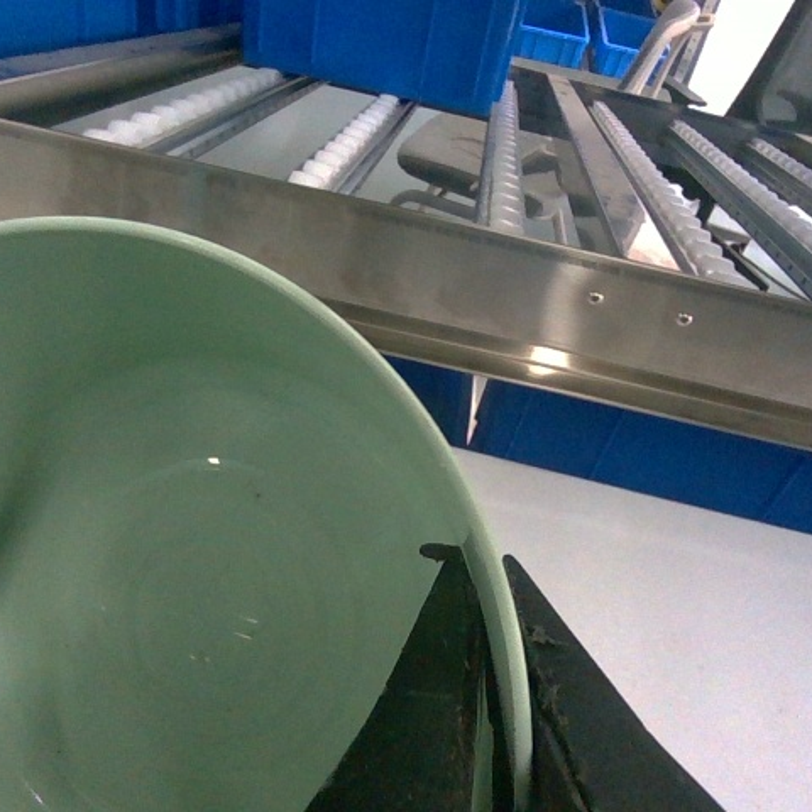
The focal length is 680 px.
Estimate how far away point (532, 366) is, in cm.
45.6
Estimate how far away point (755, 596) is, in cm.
48.3
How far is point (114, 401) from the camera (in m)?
0.113
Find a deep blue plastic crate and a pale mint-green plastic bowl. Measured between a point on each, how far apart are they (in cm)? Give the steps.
Deep blue plastic crate: pixel (433, 51), depth: about 80.0 cm
Pale mint-green plastic bowl: pixel (156, 491), depth: about 12.0 cm
Offset across the image: about 45.4 cm
Depth offset = 80.0 - 12.0 = 68.0 cm
Straight-line distance = sqrt(offset across the image^2 + depth offset^2) = sqrt(45.4^2 + 68.0^2) = 81.8 cm
